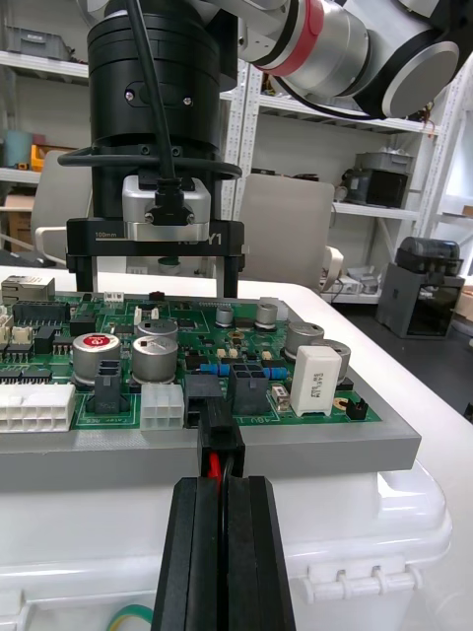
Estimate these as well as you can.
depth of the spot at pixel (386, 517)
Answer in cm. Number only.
15.4

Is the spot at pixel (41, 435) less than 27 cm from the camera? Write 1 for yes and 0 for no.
1

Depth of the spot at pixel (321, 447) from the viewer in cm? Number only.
13.6

